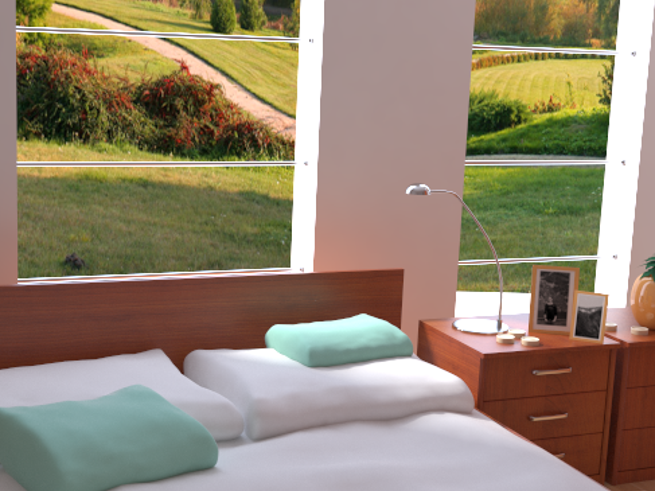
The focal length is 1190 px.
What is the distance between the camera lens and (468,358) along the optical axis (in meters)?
3.21

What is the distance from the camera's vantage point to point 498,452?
8.96 feet

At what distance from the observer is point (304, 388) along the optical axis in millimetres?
2891

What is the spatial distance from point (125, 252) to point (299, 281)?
237 cm

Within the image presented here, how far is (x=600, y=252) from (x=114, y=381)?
82.1 inches

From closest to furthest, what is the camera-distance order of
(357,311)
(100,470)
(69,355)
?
(100,470), (69,355), (357,311)

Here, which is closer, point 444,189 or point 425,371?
point 425,371

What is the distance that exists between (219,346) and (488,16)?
302 cm

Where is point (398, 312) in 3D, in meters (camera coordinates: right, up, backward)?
(0.21, -0.20, -3.55)

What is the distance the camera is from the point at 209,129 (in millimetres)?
5630

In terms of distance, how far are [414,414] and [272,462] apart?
0.47m

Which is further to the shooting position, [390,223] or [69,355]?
[390,223]

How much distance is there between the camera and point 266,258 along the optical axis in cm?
583

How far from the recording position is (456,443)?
2797mm

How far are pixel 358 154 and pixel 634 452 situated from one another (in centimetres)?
121

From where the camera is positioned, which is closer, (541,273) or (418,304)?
(541,273)

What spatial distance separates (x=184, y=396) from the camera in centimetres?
283

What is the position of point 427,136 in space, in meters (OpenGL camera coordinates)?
(0.31, 0.34, -3.76)

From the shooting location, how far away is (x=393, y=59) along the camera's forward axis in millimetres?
3664

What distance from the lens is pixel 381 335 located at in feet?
10.4

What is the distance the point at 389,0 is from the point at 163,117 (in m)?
2.16

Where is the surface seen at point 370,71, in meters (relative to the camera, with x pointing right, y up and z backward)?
(0.13, 0.53, -3.64)

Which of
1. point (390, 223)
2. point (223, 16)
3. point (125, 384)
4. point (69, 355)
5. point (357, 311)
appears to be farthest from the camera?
point (223, 16)
